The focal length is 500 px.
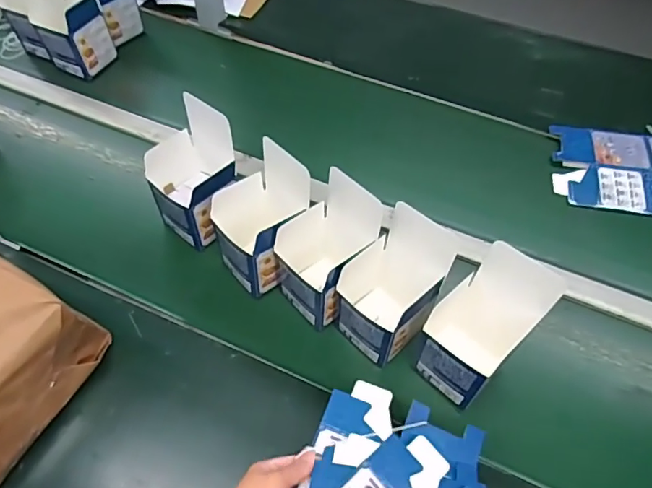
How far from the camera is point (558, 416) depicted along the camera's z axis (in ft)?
1.861

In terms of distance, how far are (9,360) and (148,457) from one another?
0.174m

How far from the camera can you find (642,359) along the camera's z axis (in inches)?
24.08

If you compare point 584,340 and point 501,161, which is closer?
point 584,340

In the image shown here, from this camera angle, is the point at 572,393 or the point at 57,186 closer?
the point at 572,393

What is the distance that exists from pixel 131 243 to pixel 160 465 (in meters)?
0.299

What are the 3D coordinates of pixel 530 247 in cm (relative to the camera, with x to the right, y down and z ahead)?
(30.2, 0.6, 73.4)

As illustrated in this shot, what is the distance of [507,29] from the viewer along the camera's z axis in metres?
0.911

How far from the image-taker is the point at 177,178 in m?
0.681

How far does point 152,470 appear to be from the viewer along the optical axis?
1.737 ft

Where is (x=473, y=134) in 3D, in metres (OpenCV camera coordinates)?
(0.234, -0.174, 0.792)

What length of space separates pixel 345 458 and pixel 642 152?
0.653m

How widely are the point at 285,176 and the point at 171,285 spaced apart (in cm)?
22.7

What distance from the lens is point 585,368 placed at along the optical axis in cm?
59.8

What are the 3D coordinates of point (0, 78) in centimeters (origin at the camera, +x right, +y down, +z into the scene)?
(-55.7, -28.4, 84.9)

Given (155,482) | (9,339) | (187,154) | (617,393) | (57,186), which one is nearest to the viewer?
(9,339)

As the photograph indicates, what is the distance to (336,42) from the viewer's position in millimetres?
924

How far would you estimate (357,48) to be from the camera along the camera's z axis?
2.976 ft

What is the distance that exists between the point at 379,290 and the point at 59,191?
1.614ft

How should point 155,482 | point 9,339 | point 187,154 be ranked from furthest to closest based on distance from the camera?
point 187,154, point 155,482, point 9,339

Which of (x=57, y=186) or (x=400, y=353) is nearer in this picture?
(x=400, y=353)

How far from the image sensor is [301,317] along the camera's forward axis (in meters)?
0.627

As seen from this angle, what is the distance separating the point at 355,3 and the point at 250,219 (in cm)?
57.1
